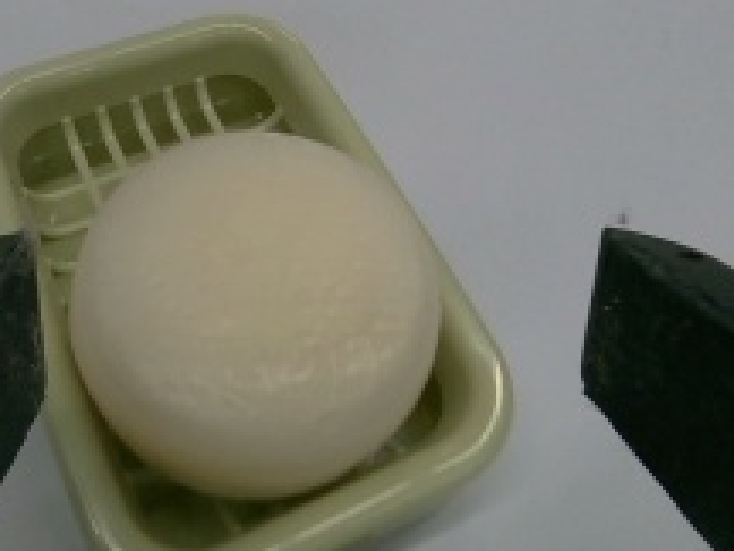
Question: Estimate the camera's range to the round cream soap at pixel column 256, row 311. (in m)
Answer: 0.13 metres

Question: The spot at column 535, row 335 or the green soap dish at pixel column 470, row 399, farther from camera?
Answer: the spot at column 535, row 335

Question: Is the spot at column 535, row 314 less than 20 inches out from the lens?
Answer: yes

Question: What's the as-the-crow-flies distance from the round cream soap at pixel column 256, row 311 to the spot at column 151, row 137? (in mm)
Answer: 73 millimetres

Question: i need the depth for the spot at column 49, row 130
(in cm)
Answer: 16 centimetres

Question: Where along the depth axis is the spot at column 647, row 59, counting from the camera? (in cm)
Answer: 25 centimetres

